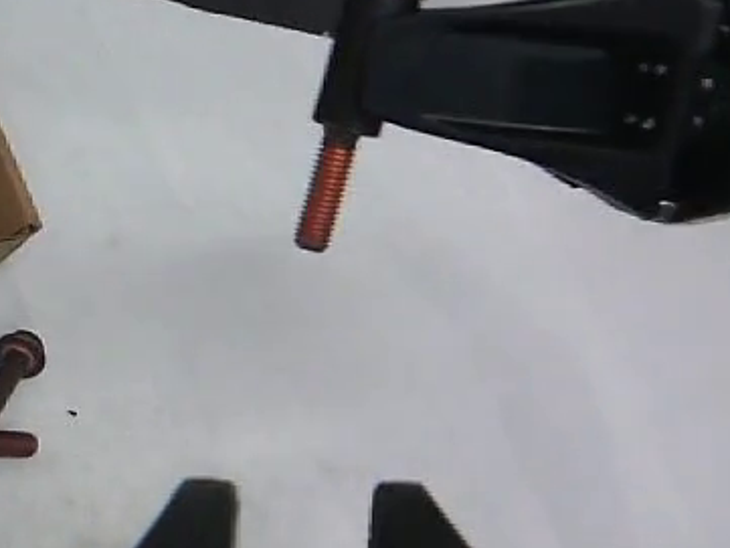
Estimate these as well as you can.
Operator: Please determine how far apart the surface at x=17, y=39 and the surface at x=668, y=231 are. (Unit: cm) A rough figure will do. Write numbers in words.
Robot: Forty-nine centimetres.
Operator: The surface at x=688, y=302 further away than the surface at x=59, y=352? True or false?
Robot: True.
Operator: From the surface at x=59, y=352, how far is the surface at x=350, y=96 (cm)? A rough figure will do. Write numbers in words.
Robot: Twenty-three centimetres.
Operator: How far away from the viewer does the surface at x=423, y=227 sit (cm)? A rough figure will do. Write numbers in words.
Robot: Sixty-eight centimetres.
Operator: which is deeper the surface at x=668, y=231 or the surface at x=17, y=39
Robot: The surface at x=668, y=231.
